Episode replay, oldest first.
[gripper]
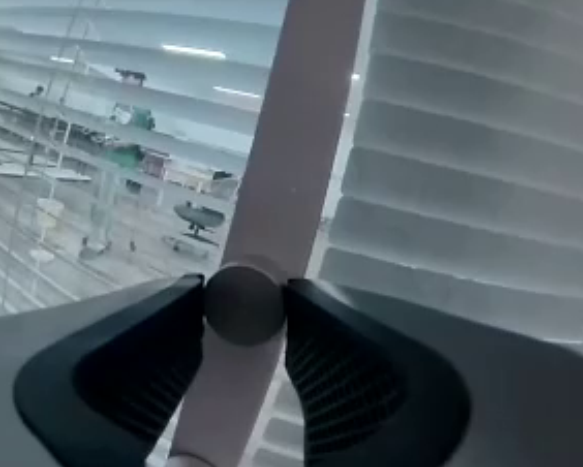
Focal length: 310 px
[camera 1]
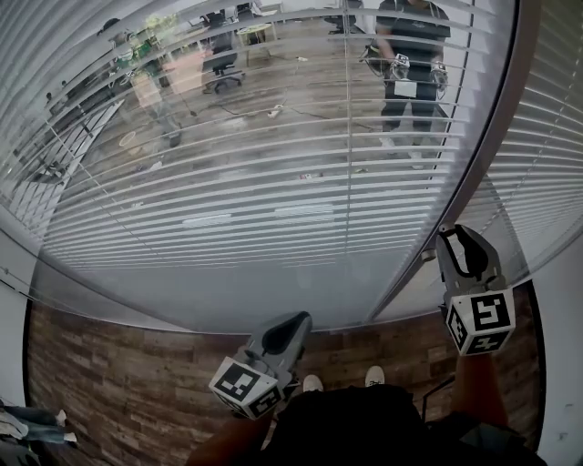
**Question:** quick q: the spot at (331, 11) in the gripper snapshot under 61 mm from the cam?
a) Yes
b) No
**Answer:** b

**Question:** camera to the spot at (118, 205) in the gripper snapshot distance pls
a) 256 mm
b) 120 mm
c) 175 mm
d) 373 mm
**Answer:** c

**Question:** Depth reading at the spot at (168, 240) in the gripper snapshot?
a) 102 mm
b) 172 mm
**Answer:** b

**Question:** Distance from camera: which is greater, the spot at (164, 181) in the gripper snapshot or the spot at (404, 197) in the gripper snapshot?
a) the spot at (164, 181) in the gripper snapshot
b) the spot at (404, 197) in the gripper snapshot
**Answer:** a

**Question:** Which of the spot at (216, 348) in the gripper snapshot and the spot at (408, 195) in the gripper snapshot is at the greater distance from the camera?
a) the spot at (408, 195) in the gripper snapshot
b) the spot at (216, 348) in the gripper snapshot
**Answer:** a

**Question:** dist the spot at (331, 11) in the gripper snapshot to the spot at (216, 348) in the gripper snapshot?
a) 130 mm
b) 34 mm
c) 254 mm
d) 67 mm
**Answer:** a

